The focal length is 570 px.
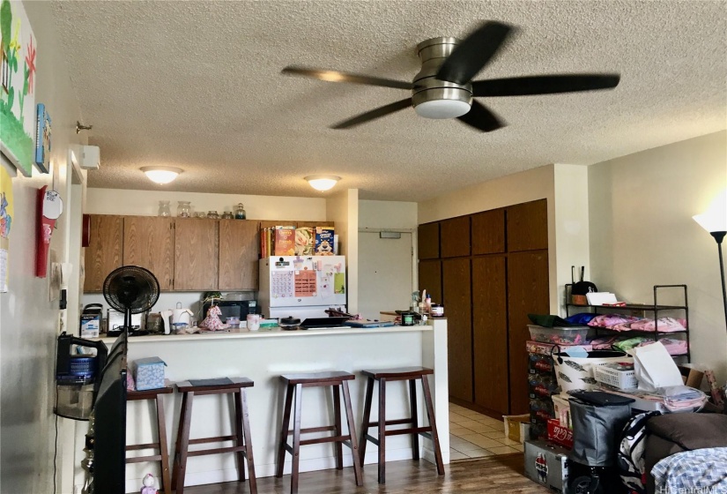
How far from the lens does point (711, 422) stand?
3.08 m

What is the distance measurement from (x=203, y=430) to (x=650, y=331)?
309 centimetres

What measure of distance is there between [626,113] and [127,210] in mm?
4877

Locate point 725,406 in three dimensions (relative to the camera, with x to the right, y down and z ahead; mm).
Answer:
(2132, 936, 3379)

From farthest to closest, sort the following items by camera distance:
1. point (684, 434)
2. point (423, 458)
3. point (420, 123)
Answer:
point (423, 458), point (420, 123), point (684, 434)

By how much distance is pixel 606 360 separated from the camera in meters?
4.02

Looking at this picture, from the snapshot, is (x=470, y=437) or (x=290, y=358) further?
(x=470, y=437)

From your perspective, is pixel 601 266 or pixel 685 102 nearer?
pixel 685 102

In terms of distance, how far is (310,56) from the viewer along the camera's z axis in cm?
257

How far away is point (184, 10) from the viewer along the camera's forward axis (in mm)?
2129

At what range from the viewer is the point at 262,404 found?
3939 millimetres

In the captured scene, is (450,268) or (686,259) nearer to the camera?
(686,259)

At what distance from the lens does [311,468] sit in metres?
4.03

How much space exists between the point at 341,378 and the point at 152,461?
4.12 ft

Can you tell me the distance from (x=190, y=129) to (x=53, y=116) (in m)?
1.53

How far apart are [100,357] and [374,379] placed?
2008 mm

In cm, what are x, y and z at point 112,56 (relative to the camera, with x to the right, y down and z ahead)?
(-112, -85, 256)

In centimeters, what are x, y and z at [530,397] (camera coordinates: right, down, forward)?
(135, 121, 464)

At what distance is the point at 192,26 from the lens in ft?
7.40

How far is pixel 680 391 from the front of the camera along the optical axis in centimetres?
344

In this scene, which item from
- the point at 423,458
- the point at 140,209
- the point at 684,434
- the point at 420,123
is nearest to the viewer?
the point at 684,434

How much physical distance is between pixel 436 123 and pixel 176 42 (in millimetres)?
1716

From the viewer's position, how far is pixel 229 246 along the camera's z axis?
6.08m
